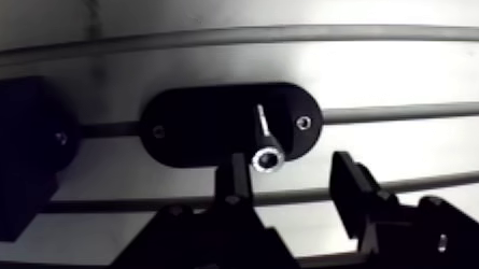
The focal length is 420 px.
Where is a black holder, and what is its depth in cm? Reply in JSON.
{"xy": [195, 126], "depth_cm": 23.0}
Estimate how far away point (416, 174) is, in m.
0.25
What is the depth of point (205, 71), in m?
0.23
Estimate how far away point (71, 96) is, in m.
0.24
